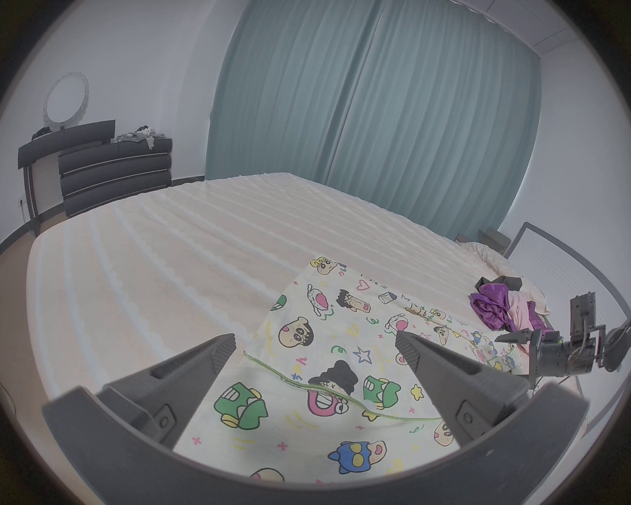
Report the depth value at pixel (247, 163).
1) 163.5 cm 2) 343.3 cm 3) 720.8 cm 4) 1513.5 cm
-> 1
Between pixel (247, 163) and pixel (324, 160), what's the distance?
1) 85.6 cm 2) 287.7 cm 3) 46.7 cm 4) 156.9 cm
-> 1
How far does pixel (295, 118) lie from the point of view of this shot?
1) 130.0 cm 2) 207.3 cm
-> 1
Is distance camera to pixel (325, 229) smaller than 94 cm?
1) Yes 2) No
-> 1
